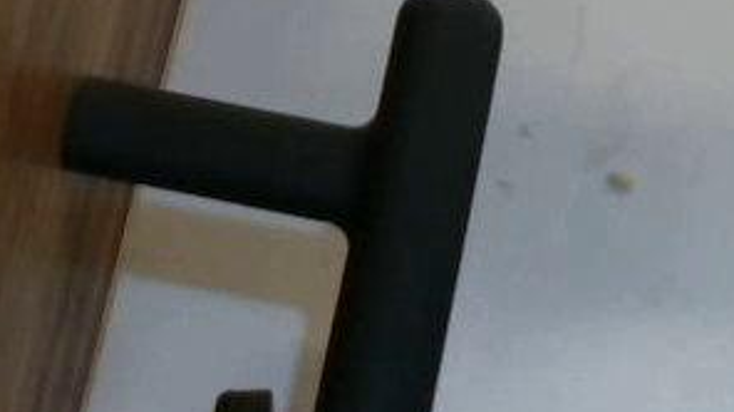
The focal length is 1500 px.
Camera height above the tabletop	25.7 centimetres.
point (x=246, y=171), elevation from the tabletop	8.7 centimetres.
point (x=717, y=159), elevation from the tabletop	0.0 centimetres.
